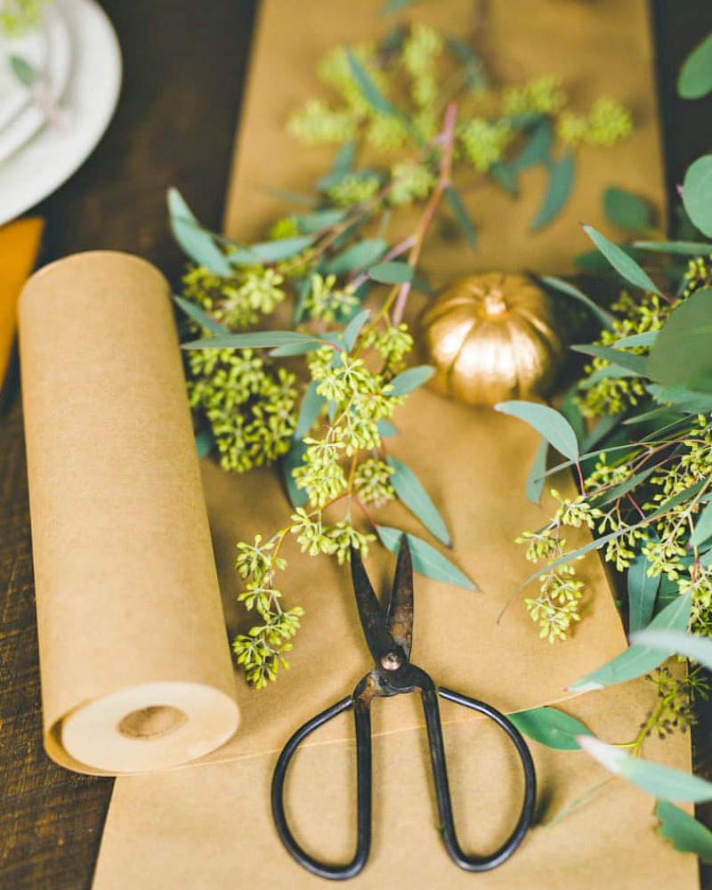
Operator: Could a parallel gripper set to 200 mm close around the roll of kraft paper seen at 119,526?
Robot: Yep.
Operator: How long is the roll of kraft paper seen at 119,526, as best you can tell? Reply in plain English.
Robot: Based on the photo, the length of the roll of kraft paper seen at 119,526 is estimated at 254 mm.
Operator: which is deeper the roll of kraft paper seen at 119,526 or the reddish eucalyptus stem seen at 430,206
Reply in plain English.
Robot: Between the roll of kraft paper seen at 119,526 and the reddish eucalyptus stem seen at 430,206, the one lying at greater depth is the reddish eucalyptus stem.
Operator: How wide do my fingers need to spread to hold the black scissors? Reply in plain English.
Robot: Width-wise, the black scissors comes in at 113 mm.
Operator: Tell me how far it is between the black scissors seen at 386,684 and the reddish eucalyptus stem seen at 430,206. Reply in plain English.
Robot: distance from the black scissors seen at 386,684 to the reddish eucalyptus stem seen at 430,206 is roughly 349 mm
